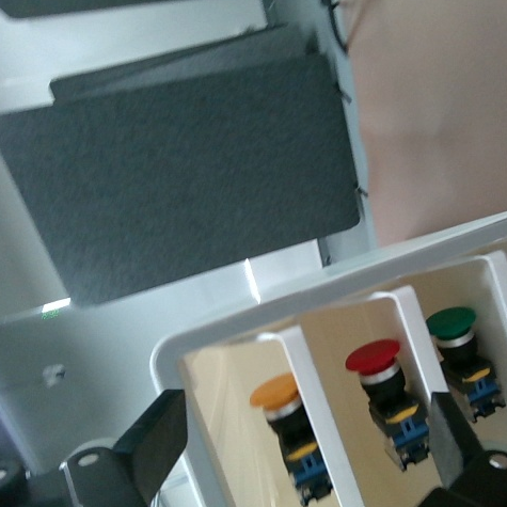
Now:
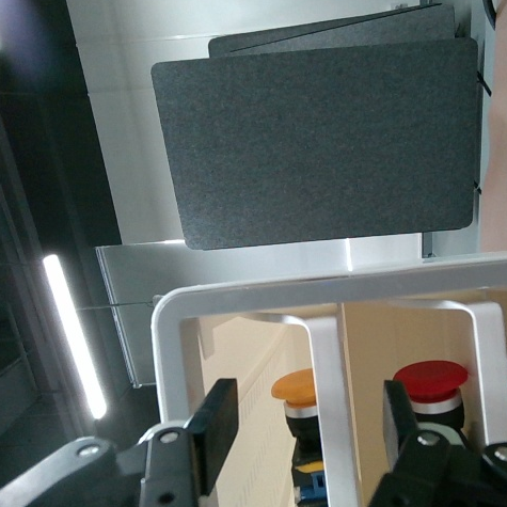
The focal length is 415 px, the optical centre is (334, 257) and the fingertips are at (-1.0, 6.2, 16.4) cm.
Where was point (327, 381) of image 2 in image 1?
[306, 376]
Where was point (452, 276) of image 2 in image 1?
[374, 275]
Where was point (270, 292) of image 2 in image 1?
[244, 318]
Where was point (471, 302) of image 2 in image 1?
[392, 289]
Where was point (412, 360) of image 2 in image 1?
[356, 346]
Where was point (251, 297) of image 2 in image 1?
[229, 327]
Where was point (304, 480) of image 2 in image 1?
[296, 466]
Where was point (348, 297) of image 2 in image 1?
[303, 307]
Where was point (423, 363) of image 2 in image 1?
[366, 345]
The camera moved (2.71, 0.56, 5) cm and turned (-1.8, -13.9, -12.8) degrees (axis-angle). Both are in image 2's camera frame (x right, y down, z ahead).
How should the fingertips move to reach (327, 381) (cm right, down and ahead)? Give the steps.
Same point in image 1: (306, 376)
Lens distortion: small
Without the rotation = (306, 376) rotated by (1.8, 13.9, 12.8) degrees = (382, 365)
Parallax in x = 382 - 327 = 55 px
Pixels from centre = 382 - 334 = 48 px
Depth = (focal length · move right - pixels from centre · move ahead) / parallax = (415 · 2.71 - 48 · 5) / 55 = (1124.65 - 240) / 55 = 884.65 / 55 = 16.1 cm
Right of the camera = (x - centre x) · depth / focal length = (327 - 334) · 16.1 / 415 = -0.3 cm
Down from the camera = (y - centre y) · depth / focal length = (381 - 257) · 16.1 / 415 = 4.8 cm
From the fingertips = (right, down, depth) - fingertips = (-0.3, 4.8, 16.1) - (-1.0, 6.2, 16.4) = (0.7, -1.4, -0.3) cm
Between the fingers? maybe
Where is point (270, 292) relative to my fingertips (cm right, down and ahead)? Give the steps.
Same point in image 1: (244, 318)
Lens distortion: small
Without the rotation = (244, 318) rotated by (1.8, 13.9, 12.8) degrees = (336, 294)
Parallax in x = 336 - 270 = 66 px
Pixels from centre = 336 - 334 = 2 px
Depth = (focal length · move right - pixels from centre · move ahead) / parallax = (415 · 2.71 - 2 · 5) / 66 = (1124.65 - 10) / 66 = 1114.65 / 66 = 16.9 cm
Right of the camera = (x - centre x) · depth / focal length = (270 - 334) · 16.9 / 415 = -2.6 cm
Down from the camera = (y - centre y) · depth / focal length = (292 - 257) · 16.9 / 415 = 1.4 cm
From the fingertips = (right, down, depth) - fingertips = (-2.6, 1.4, 16.9) - (-1.0, 6.2, 16.4) = (-1.6, -4.8, 0.5) cm
Between the fingers? no
